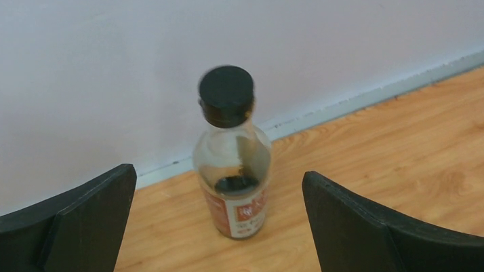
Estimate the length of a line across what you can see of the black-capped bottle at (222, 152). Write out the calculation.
Physical span ≈ 6.1 cm
Edge pixels: (193, 152), (270, 152)
Apparent span = 270 - 193 = 77 px
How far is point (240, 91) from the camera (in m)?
0.159
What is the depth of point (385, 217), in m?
0.086
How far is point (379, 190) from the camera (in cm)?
37.5
